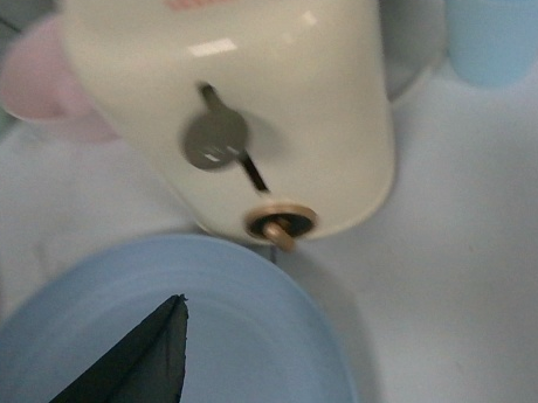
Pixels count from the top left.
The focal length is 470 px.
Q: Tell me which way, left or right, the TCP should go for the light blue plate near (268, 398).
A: left
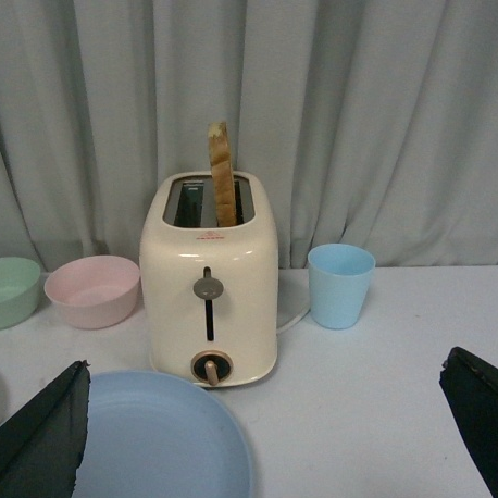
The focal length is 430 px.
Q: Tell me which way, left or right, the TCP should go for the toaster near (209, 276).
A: left
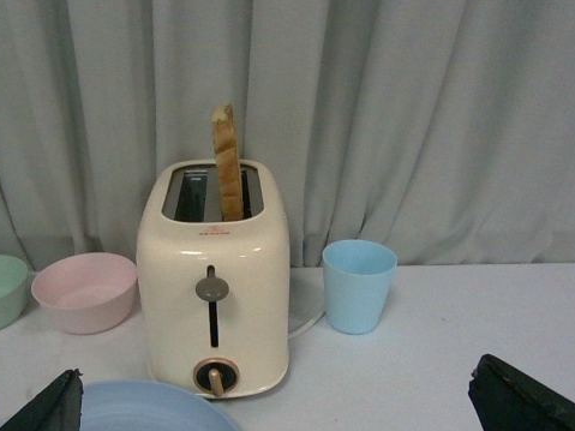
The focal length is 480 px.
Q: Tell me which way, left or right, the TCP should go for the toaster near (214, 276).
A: left
